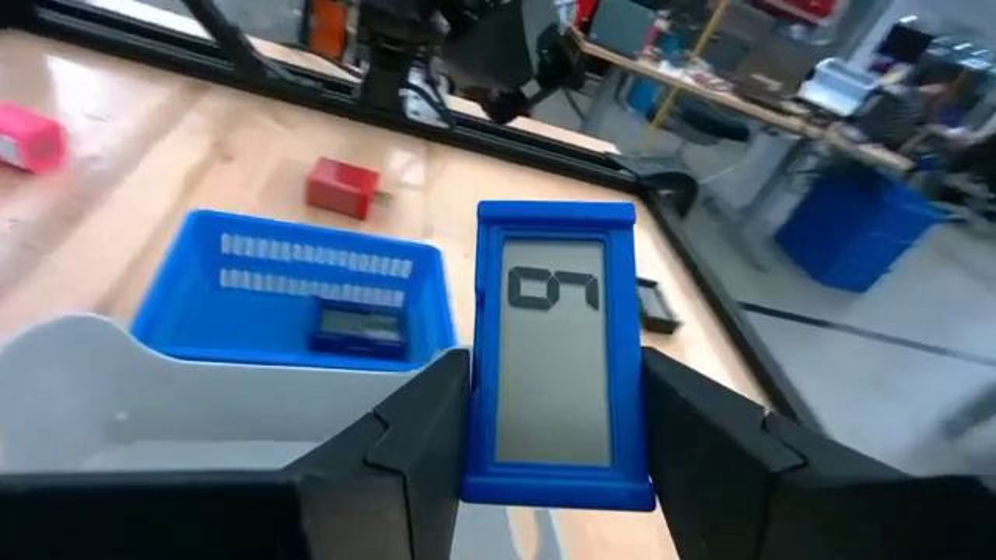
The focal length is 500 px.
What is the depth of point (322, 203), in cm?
42.0
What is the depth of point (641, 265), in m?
0.534
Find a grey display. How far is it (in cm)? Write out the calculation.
Pixel: (556, 350)
Opposite edges: (552, 462), (560, 242)
Size in the image = √((560 − 552)² + (462 − 242)²) = 220 px
Actual size ≈ 4.3 cm
Depth = focal length × actual size ÷ size in the image = 500 × 4.3 ÷ 220 = 9.8 cm
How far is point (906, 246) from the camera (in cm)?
277.6
